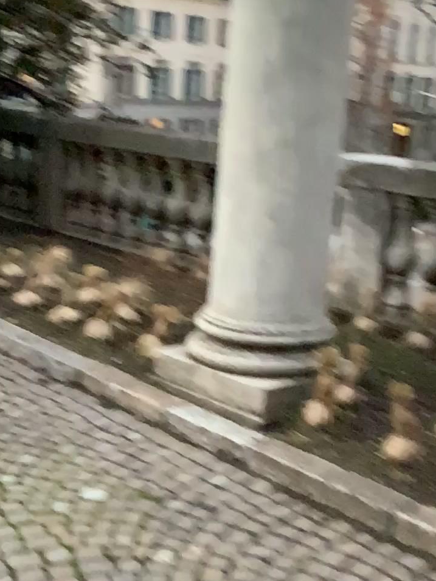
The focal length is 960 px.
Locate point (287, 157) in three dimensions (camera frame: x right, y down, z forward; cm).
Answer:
(29, -55, 399)

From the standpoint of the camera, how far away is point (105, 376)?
4.36 m

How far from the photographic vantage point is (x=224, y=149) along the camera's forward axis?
4149 mm

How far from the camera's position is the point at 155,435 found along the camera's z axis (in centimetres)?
411

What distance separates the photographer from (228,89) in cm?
406

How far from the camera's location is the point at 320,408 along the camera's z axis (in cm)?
397

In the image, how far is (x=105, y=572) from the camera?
292cm

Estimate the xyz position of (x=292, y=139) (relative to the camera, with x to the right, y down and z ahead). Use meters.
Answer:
(0.31, -0.62, 3.97)

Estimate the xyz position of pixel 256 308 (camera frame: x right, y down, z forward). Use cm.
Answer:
(17, 8, 419)

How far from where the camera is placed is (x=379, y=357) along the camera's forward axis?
4554 millimetres

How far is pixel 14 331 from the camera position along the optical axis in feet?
16.0

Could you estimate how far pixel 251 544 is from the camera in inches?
125
